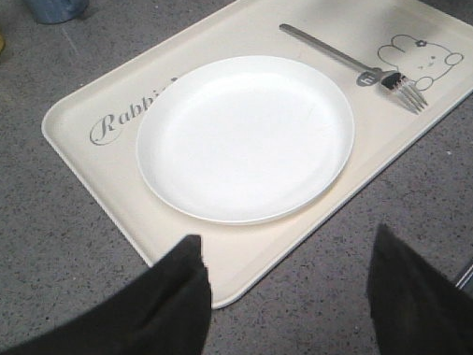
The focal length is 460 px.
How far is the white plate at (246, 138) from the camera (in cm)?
38.8
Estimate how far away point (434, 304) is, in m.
0.084
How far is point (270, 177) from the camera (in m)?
0.375
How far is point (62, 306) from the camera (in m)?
0.323
